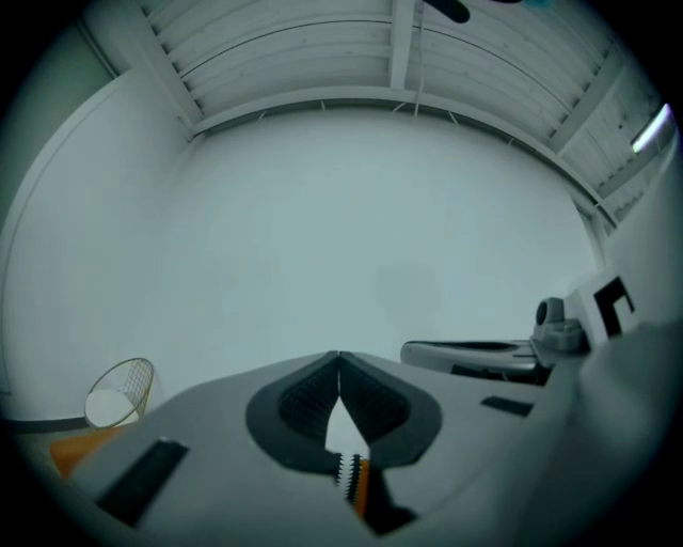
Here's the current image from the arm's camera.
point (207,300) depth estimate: 0.606 m
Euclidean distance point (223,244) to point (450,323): 1.092 m
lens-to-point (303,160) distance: 0.833 m
